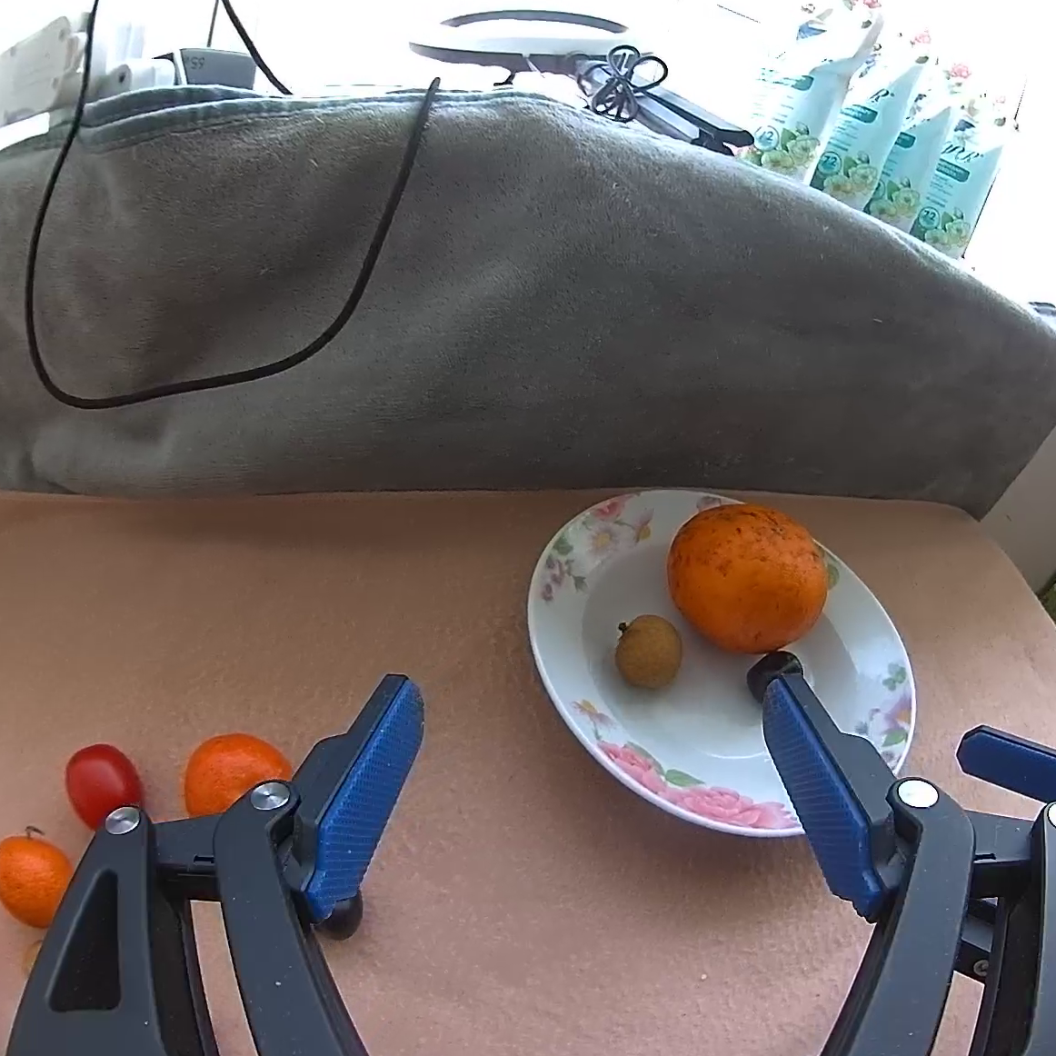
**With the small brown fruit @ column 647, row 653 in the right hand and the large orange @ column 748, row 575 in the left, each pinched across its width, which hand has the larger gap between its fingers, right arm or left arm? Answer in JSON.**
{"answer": "left arm"}

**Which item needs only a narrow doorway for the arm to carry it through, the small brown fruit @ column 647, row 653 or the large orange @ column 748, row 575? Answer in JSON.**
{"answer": "the small brown fruit"}

